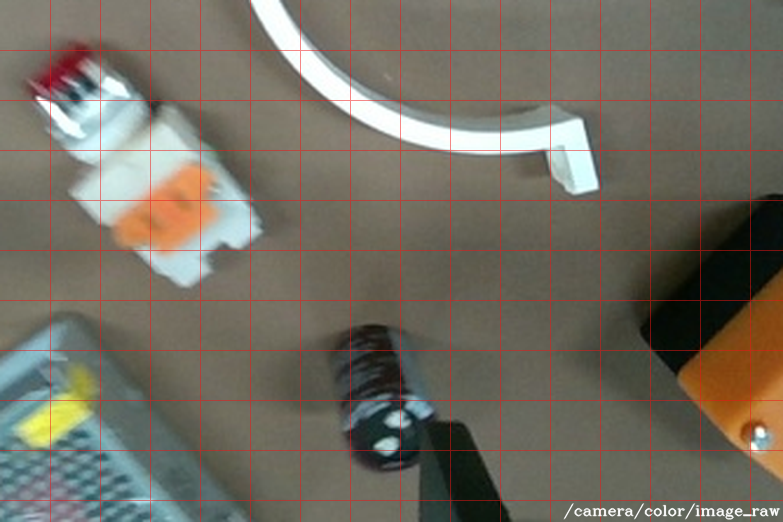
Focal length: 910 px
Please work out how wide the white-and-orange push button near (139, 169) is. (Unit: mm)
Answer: 41 mm
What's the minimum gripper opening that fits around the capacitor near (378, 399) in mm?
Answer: 27 mm
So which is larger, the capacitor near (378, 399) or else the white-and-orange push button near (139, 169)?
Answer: the white-and-orange push button
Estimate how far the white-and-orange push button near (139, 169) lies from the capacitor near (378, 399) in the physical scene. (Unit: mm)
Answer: 102 mm
